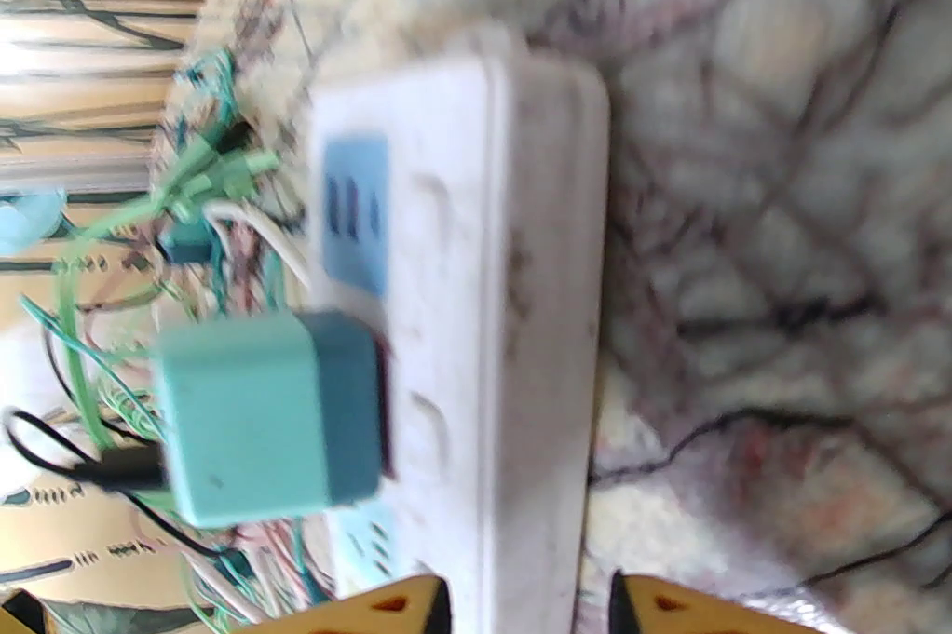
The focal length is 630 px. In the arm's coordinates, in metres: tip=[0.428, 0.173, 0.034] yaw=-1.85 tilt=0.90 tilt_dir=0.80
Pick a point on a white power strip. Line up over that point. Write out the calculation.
White power strip: at (461, 173)
Where the gripper would land: (671, 487)
Gap right in the picture ≈ -0.025 m
Gap up in the picture ≈ 0.058 m
Picture right, in the arm's axes = (cos(yaw), sin(yaw)) = (cos(-1.85), sin(-1.85)) = (-0.276, -0.961)
Picture up, in the arm's axes = (-sin(yaw), cos(yaw)) = (0.961, -0.276)
Move = gap right × picture right + gap up × picture up = -0.025 × (-0.276, -0.961) + 0.058 × (0.961, -0.276) = (0.063, 0.008) m
Goal = tip + move = (0.428, 0.173) + (0.063, 0.008) = (0.491, 0.181) m
Distance to move = √(0.063² + 0.008²) = 0.064 m
Already lined up (within 0.02 m)? 0.064 ≥ 0.02, so no
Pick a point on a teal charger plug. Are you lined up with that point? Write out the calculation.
Teal charger plug: at (271, 401)
Where the gripper would land: (671, 487)
Gap right in the picture ≈ -0.052 m
Gap up in the picture ≈ 0.016 m
Picture right, in the arm's axes = (cos(yaw), sin(yaw)) = (cos(-1.85), sin(-1.85)) = (-0.276, -0.961)
Picture up, in the arm's axes = (-sin(yaw), cos(yaw)) = (0.961, -0.276)
Move = gap right × picture right + gap up × picture up = -0.052 × (-0.276, -0.961) + 0.016 × (0.961, -0.276) = (0.030, 0.046) m
Goal = tip + move = (0.428, 0.173) + (0.030, 0.046) = (0.458, 0.219) m
Distance to move = √(0.030² + 0.046²) = 0.055 m
Lined up (within 0.02 m)? 0.055 ≥ 0.02, so no
